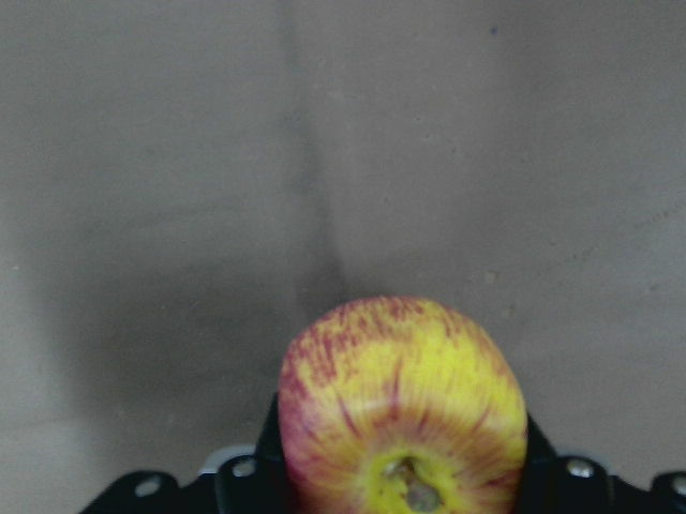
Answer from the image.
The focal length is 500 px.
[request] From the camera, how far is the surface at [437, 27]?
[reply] 0.150 m
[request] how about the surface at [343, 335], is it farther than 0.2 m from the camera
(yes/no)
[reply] no
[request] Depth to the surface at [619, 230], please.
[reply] 0.163 m
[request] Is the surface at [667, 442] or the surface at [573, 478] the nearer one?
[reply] the surface at [573, 478]
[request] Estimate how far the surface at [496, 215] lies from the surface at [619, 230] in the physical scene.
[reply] 0.041 m
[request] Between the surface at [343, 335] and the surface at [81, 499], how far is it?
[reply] 0.132 m
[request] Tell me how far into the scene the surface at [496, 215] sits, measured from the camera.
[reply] 0.161 m
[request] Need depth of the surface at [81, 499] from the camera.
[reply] 0.178 m
